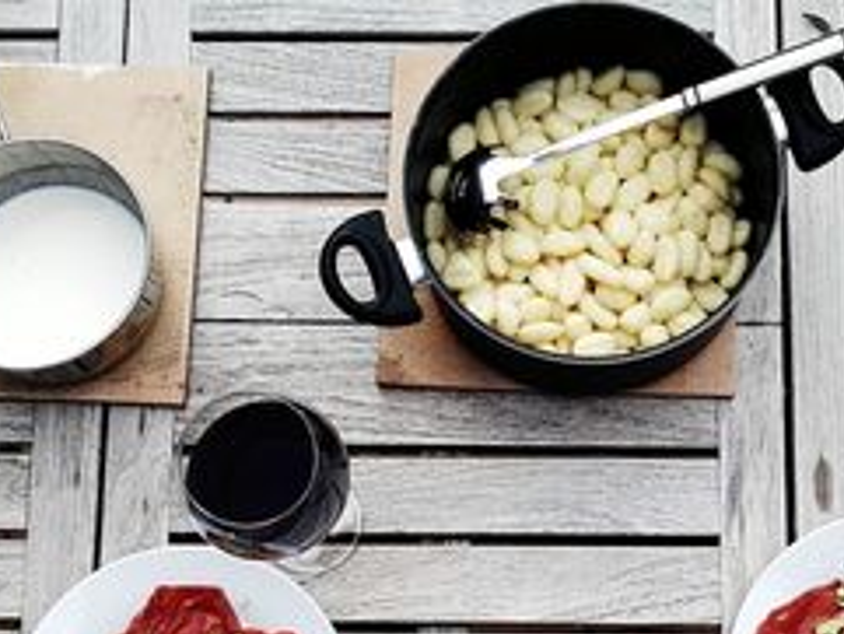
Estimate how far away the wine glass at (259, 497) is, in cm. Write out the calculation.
Edge pixels: (289, 396), (289, 573)
True size ≈ 12.5 cm
Apparent size = 573 - 396 = 177 px
Focal length ≈ 1500 px
Distance from the camera = focal length · true size / apparent size = 1500 · 12.5 / 177 = 105.9 cm
